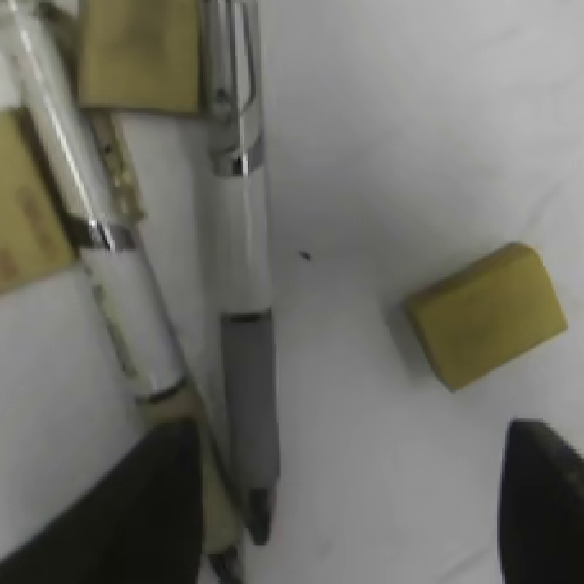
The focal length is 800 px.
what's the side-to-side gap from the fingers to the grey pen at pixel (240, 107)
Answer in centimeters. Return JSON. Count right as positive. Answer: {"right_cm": -2.2}
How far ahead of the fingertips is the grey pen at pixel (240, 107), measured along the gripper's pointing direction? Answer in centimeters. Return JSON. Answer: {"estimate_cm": 6.6}
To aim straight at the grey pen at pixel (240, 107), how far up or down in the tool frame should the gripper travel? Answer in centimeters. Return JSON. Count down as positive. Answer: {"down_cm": -4.6}
